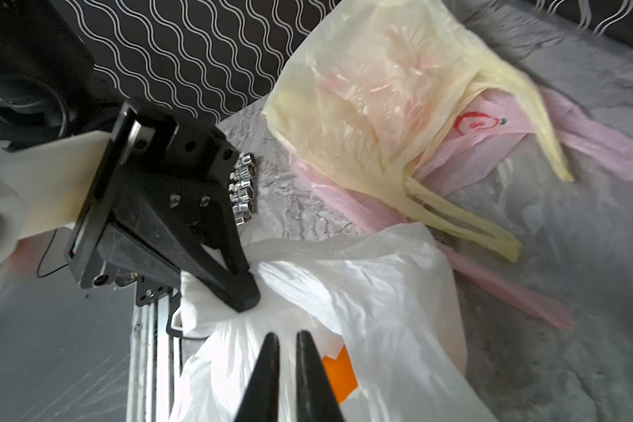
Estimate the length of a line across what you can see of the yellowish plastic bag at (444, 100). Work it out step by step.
Physical size ~ 24.8 cm
Endpoints: (375, 197), (485, 44)
Apparent size = sqrt((485 - 375)**2 + (197 - 44)**2) = 188 px
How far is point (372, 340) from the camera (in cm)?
12.4
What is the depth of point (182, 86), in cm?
65.2
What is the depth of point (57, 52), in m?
0.159
